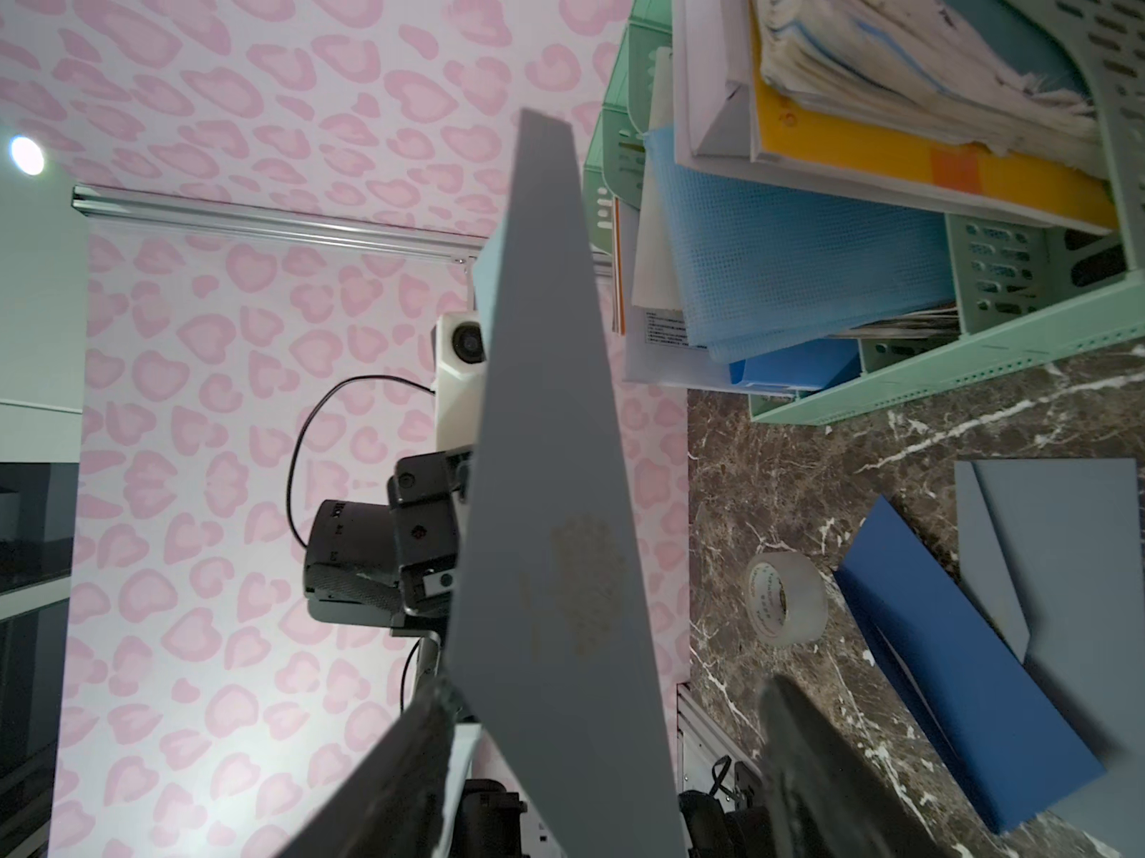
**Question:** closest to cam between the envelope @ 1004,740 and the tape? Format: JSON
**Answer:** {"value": "envelope"}

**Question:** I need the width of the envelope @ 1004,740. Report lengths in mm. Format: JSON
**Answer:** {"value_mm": 96}

